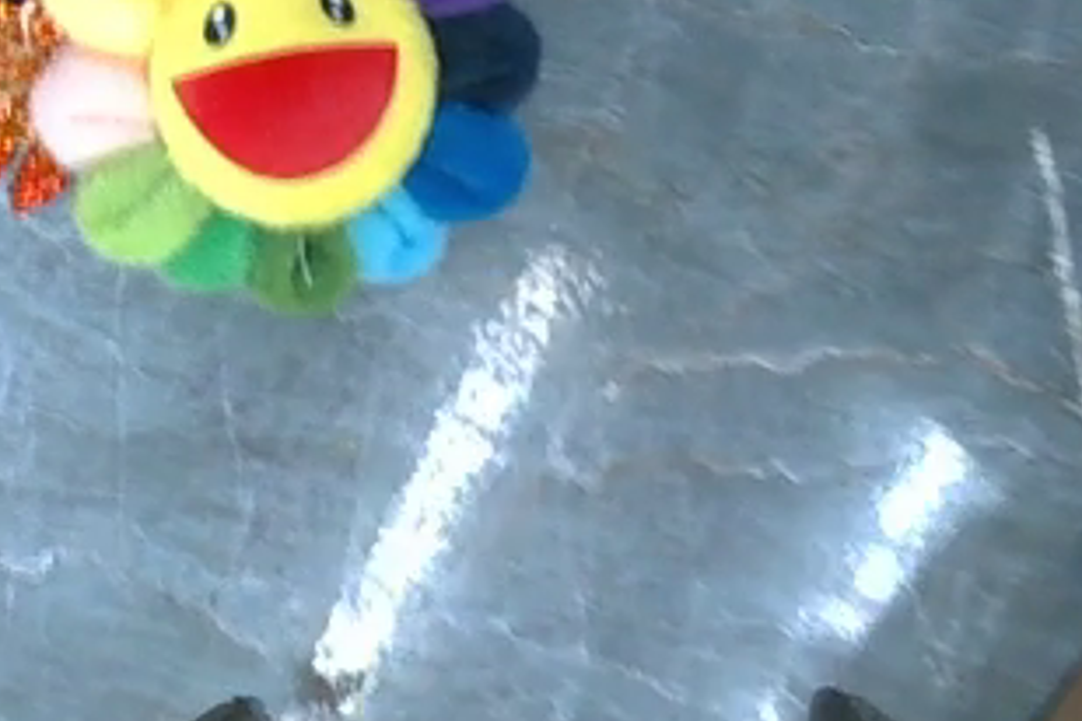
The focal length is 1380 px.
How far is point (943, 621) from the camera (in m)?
0.281
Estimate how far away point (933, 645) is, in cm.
28.3
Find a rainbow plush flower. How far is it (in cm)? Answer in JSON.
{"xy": [295, 64], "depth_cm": 18.6}
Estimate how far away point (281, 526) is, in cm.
23.7
